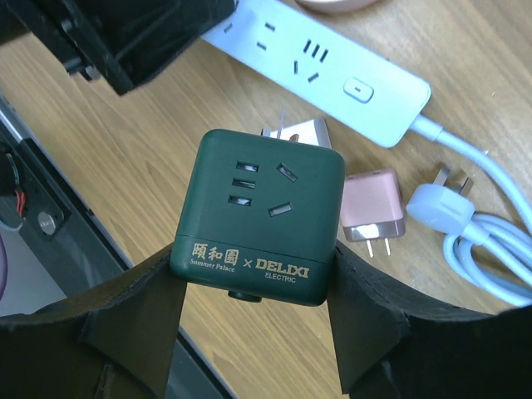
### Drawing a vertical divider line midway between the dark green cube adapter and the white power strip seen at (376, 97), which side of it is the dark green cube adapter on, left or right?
Left

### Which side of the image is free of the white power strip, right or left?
Left

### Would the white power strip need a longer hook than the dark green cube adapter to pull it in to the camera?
Yes

